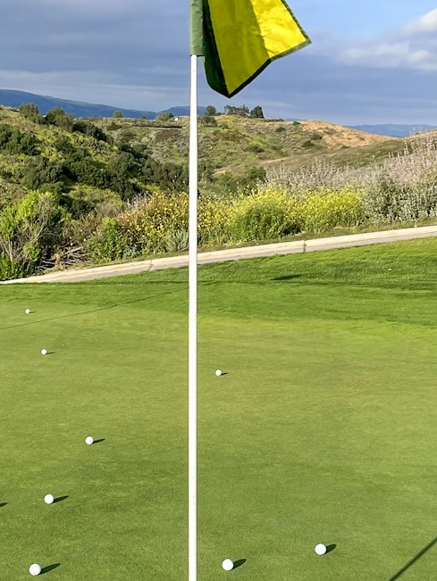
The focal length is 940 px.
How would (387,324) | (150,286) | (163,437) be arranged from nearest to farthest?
(163,437) → (387,324) → (150,286)

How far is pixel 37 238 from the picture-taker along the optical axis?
31.2m

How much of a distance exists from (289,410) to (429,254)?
41.3 ft

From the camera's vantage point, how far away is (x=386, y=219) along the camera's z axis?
27.3 metres

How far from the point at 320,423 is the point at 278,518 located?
2.76m

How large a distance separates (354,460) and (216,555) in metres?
2.43

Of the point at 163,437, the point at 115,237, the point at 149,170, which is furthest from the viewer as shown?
the point at 149,170

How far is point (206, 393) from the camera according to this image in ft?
33.8

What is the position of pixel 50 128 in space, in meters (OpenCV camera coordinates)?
(-12.20, -11.69, 69.28)

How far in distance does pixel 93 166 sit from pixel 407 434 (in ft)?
172

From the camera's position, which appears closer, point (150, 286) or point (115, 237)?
point (150, 286)

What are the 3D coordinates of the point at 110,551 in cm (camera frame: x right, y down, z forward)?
(-66, 161, 563)

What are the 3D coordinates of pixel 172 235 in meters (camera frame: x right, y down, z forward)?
(-1.35, -1.61, 28.02)

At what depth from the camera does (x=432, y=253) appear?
21.5 meters

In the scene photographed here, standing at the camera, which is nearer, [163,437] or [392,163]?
[163,437]

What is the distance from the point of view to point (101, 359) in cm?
1206

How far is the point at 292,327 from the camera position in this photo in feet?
50.8

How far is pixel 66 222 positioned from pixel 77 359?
2487cm

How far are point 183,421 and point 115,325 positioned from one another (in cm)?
612

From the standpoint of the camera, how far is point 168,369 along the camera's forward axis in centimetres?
1160

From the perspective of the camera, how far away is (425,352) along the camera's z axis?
13.2m

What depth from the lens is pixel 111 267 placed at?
2271 centimetres

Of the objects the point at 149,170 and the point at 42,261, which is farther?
the point at 149,170
